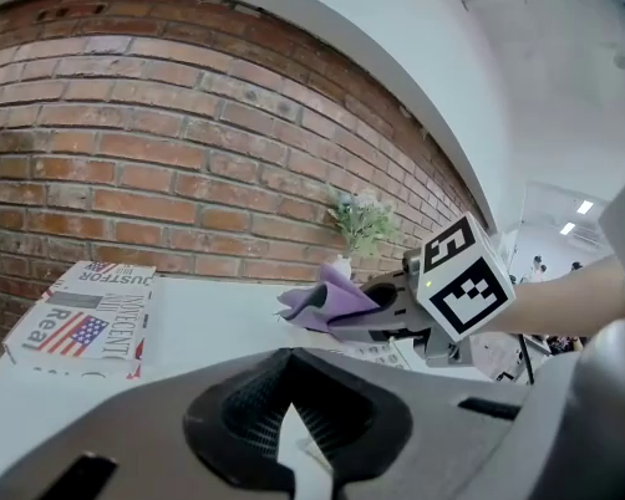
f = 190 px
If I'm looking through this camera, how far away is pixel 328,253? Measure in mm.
Somewhere near 590 millimetres.

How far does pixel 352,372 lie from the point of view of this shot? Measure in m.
Somewhere near 0.071 metres.

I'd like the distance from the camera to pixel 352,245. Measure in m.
Close to 0.504 metres.

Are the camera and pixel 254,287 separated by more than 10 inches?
yes

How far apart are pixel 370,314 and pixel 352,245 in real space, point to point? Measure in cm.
Around 31.7 centimetres, point to point.

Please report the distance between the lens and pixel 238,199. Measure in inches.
Looks like 15.8 inches.

